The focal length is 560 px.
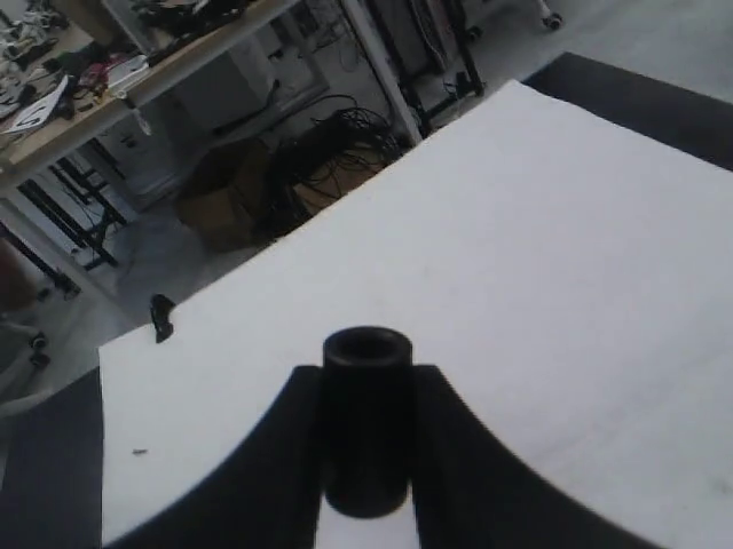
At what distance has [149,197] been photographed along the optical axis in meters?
2.675

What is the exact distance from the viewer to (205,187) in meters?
2.051

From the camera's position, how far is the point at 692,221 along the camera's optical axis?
43.4 centimetres

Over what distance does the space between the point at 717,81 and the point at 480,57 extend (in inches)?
35.09

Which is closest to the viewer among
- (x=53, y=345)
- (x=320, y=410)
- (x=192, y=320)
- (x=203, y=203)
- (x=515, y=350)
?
(x=320, y=410)

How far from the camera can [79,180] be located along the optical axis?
8.555ft

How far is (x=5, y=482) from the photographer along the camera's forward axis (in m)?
0.582

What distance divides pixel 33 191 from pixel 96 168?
0.444m

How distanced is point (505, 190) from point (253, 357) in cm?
29.8

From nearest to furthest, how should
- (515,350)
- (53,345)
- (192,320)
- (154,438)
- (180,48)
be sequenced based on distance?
(515,350), (154,438), (192,320), (180,48), (53,345)

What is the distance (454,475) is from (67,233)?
8.792 ft

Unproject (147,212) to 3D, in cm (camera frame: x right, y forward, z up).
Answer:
(-101.9, 260.7, 17.0)

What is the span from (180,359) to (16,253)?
2.270 metres

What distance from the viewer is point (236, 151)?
2.049m

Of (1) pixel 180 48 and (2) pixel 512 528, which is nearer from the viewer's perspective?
(2) pixel 512 528

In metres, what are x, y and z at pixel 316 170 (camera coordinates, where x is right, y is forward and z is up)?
(-0.165, 1.818, 0.253)

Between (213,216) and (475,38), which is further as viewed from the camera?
(475,38)

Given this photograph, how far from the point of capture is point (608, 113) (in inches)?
22.40

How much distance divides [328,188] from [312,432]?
5.642 feet

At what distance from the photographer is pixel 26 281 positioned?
2464mm

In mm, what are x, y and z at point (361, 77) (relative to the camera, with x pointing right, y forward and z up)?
(-27, 2509, 768)

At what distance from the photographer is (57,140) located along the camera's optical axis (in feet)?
4.871

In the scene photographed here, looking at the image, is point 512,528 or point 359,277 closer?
point 512,528
